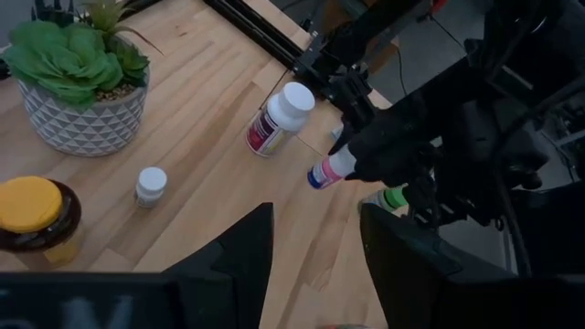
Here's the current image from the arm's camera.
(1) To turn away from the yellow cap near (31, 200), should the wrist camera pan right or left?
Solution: right
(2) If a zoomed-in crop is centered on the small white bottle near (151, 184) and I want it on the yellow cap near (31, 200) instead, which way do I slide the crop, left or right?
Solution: left
